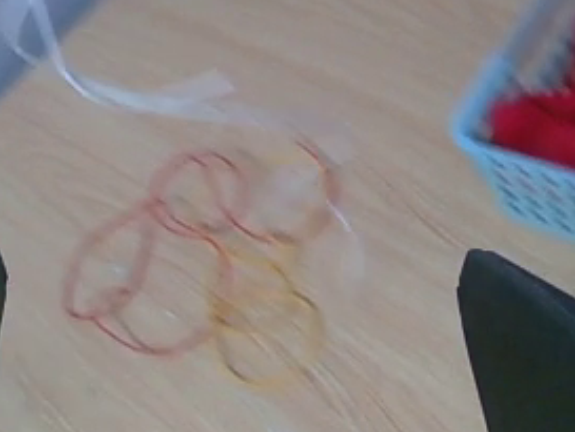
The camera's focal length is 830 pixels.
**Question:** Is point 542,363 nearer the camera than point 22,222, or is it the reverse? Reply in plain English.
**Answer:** It looks like point 542,363 is nearer.

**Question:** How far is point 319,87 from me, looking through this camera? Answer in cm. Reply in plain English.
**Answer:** I'd estimate 63.3 centimeters.

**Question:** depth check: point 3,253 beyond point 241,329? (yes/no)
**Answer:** yes

